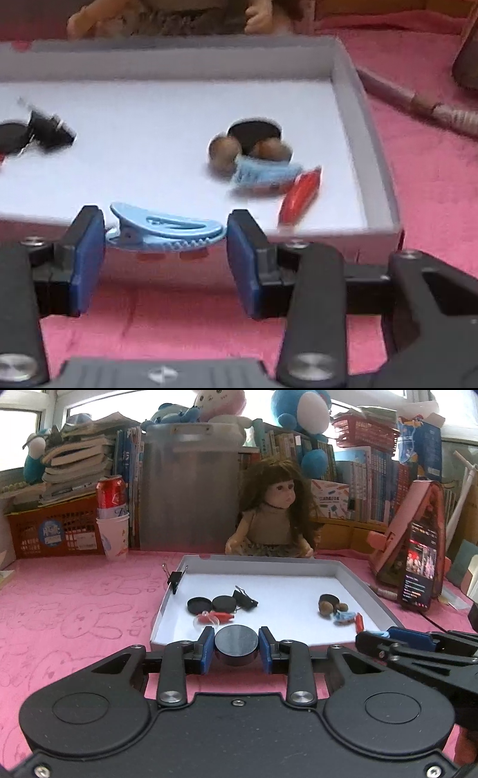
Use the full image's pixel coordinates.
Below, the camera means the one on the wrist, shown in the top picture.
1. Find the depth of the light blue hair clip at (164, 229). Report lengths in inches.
Approximately 5.8 inches.
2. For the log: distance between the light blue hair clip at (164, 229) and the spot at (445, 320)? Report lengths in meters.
Close to 0.093 meters.
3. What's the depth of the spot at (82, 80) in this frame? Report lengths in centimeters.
Its depth is about 40.4 centimeters.
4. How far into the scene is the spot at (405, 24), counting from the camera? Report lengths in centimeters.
Somewhere near 50.1 centimeters.
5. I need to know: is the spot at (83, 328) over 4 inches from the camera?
yes
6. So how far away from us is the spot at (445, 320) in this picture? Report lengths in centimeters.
Roughly 7.2 centimeters from the viewpoint.
